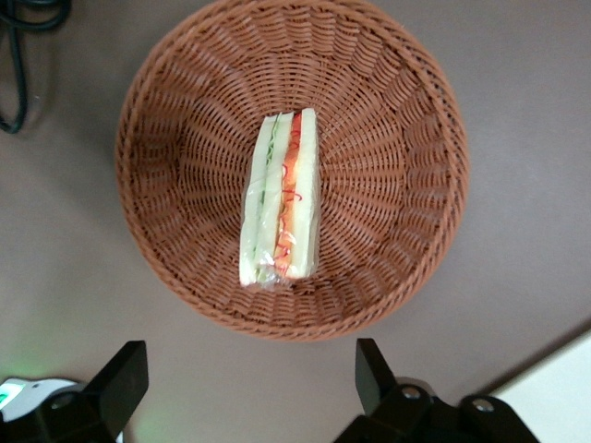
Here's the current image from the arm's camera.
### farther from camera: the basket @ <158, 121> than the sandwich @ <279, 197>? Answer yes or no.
yes

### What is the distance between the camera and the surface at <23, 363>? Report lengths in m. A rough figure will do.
approximately 0.44 meters

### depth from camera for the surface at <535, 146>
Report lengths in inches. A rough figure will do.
approximately 13 inches

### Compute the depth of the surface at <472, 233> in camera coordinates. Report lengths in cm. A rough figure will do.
approximately 35 centimeters

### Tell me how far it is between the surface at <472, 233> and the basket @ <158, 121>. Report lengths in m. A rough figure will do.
approximately 0.31 meters

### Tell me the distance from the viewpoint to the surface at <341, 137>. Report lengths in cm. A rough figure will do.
approximately 32 centimeters

